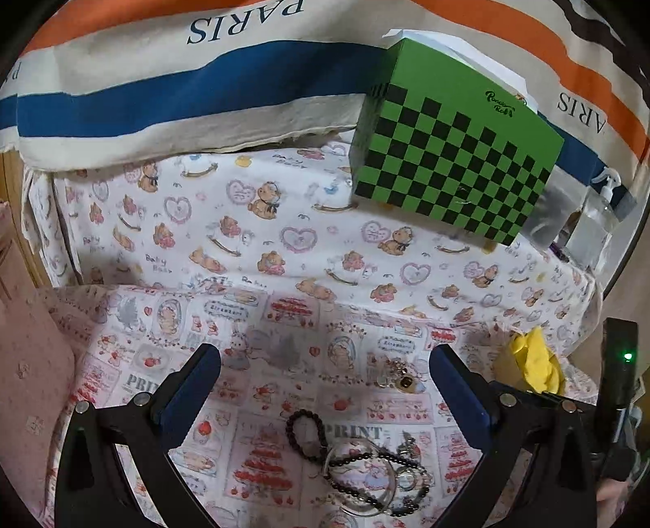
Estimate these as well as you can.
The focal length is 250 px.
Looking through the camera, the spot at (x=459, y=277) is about 27cm away.
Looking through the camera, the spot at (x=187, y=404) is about 7cm away.
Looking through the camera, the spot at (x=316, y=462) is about 14cm away.
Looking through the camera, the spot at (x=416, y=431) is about 18cm away.
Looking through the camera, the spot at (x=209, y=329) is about 22cm away.
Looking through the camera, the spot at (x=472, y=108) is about 14cm away.
